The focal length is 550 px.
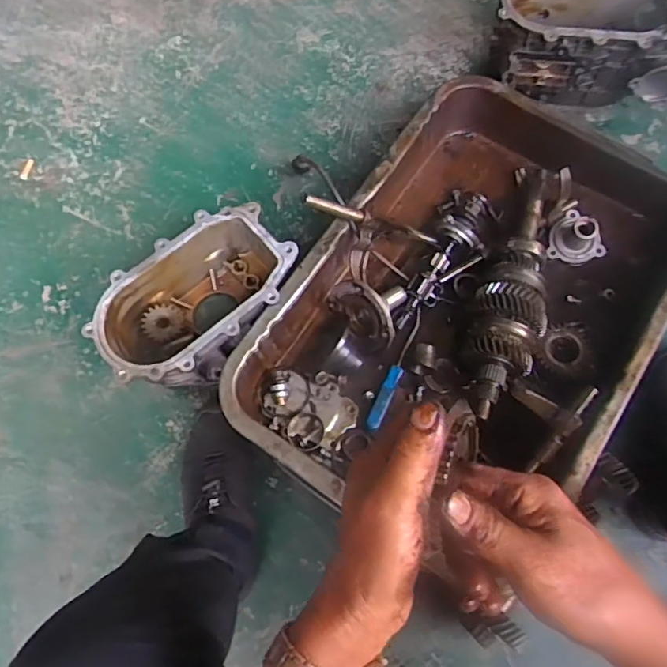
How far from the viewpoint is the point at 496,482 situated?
30.4 cm

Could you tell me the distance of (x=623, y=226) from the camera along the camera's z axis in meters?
0.851

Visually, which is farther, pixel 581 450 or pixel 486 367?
pixel 486 367

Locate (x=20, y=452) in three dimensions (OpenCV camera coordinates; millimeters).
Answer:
(-437, 166, 787)

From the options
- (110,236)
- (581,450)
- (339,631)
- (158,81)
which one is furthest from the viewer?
(158,81)

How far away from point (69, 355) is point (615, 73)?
35.89 inches

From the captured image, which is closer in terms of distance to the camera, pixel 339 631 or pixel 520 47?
pixel 339 631

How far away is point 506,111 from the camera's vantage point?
1.001m

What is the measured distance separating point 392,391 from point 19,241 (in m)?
0.625

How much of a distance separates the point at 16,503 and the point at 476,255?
2.402ft

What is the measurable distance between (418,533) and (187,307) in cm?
61.6

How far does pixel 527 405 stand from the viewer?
668 millimetres

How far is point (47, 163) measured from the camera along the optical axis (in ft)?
2.983

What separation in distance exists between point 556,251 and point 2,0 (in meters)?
1.097

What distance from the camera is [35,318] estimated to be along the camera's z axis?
0.834m

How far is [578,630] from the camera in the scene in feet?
0.894

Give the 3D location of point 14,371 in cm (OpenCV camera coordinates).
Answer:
(-46.6, 5.6, 82.0)

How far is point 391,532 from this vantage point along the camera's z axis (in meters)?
0.265

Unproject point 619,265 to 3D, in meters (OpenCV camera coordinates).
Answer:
(0.466, -0.112, 0.884)

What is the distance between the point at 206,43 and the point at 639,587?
3.444 ft

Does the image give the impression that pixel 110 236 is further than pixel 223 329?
Yes

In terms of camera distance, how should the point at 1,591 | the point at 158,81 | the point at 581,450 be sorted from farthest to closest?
the point at 158,81
the point at 1,591
the point at 581,450

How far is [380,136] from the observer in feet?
2.948
